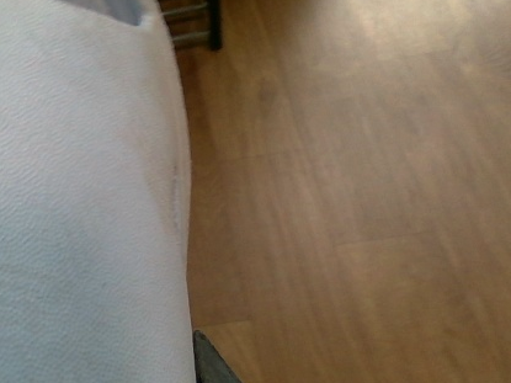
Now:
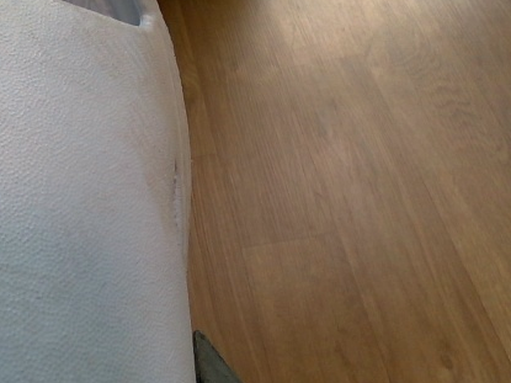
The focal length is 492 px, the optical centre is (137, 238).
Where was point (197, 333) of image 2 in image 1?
on the gripper
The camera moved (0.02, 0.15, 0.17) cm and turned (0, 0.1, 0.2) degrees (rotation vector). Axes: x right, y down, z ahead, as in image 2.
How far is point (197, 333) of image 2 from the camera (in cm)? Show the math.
Same point in image 1: it moves with the camera, so can't triangulate
Depth ≈ 8.6 cm
